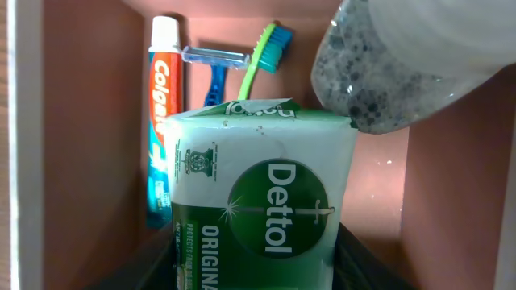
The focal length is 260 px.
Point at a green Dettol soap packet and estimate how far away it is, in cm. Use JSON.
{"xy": [260, 152], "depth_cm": 6.8}
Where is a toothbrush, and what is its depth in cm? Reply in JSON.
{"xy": [276, 36], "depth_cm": 16.4}
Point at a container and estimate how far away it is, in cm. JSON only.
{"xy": [425, 214], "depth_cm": 14.5}
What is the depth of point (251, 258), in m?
0.070
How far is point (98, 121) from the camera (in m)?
0.148
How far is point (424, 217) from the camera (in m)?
0.146
